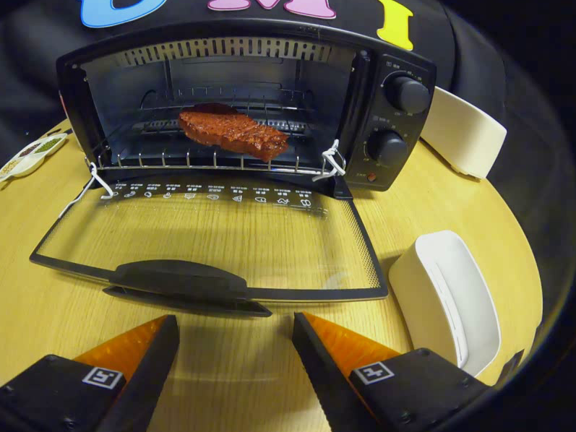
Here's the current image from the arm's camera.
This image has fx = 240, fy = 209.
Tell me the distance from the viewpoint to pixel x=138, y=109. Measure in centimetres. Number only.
24.2
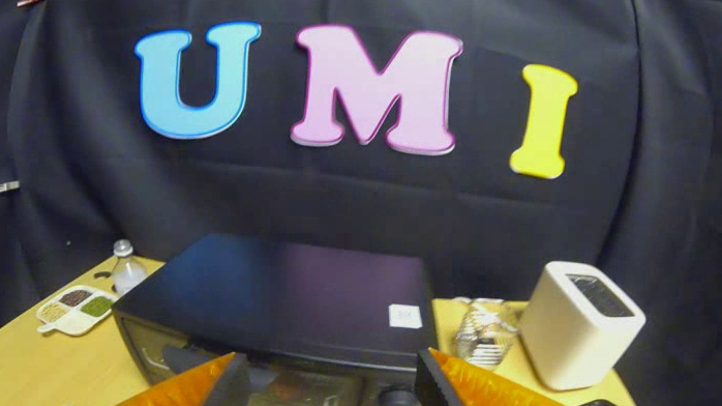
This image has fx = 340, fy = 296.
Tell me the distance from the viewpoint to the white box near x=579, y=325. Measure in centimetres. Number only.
37.0
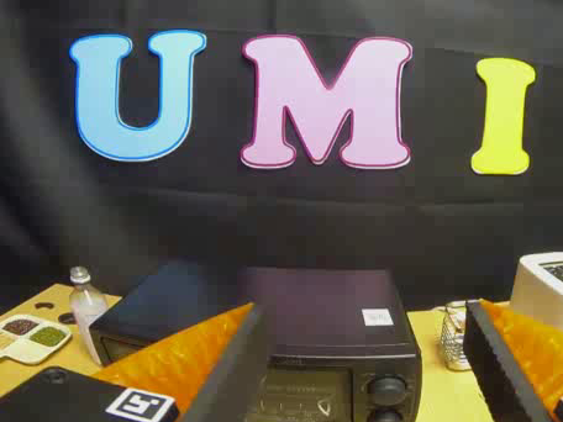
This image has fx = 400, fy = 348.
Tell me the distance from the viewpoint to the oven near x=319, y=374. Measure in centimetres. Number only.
34.4
